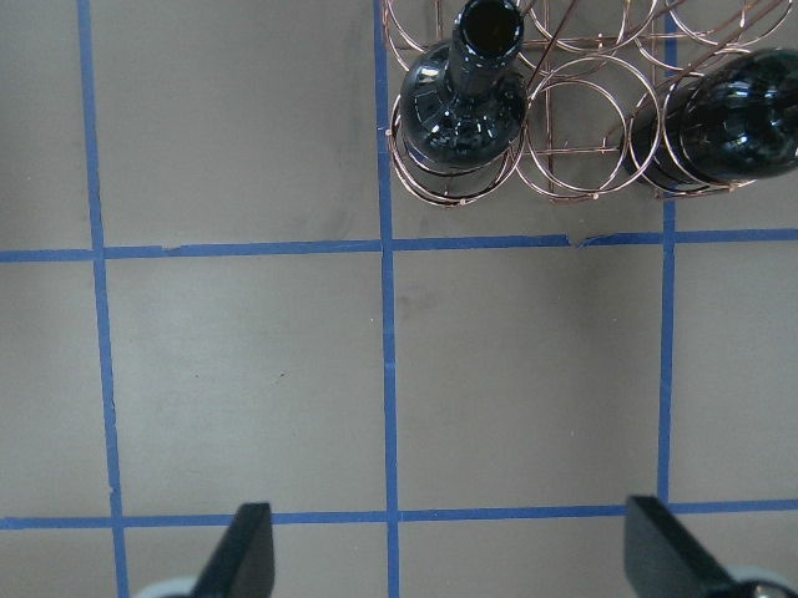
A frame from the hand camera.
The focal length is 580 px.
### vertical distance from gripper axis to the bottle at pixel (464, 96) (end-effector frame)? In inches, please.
5.8 inches up

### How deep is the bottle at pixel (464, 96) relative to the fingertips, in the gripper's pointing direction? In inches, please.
5.5 inches

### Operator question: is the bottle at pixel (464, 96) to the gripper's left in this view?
No

